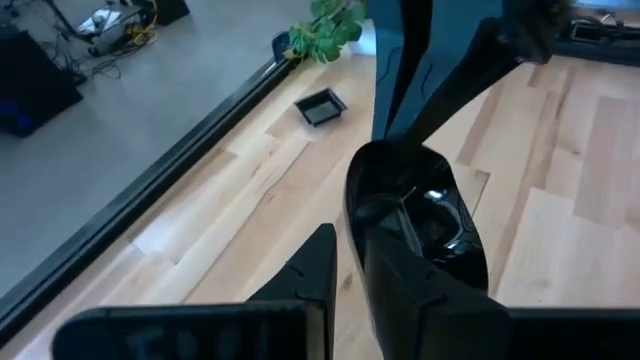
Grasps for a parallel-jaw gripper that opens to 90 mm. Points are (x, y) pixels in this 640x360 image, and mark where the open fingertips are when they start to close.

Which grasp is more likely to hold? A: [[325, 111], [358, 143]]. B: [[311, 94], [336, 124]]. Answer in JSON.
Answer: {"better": "B", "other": "finger_hits_object"}

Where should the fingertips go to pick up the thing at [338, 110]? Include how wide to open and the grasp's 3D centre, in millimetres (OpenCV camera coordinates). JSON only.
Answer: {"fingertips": [[290, 116], [343, 96]], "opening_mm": 88, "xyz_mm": [-9, -117, 500]}

